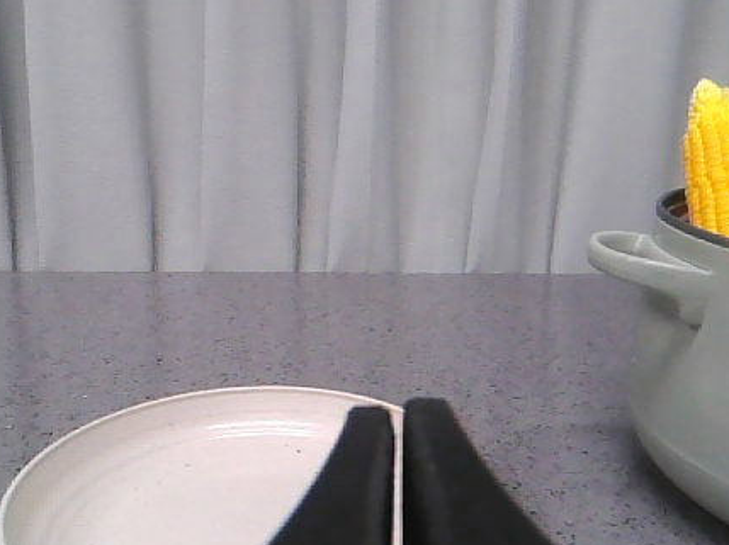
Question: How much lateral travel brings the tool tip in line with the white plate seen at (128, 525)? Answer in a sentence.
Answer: Seen from the wrist camera, the white plate seen at (128, 525) is offset from the fingertips by 109mm to the left.

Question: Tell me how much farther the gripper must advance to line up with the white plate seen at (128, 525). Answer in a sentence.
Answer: The approach depth from the fingertips to the white plate seen at (128, 525) is about 189mm.

